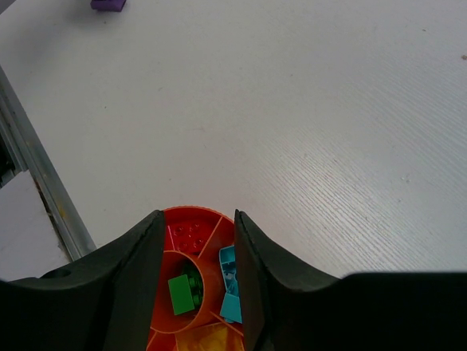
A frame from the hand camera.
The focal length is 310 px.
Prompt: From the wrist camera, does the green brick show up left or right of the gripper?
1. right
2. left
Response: 2. left

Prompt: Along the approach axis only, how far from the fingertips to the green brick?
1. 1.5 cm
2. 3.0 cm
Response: 1. 1.5 cm

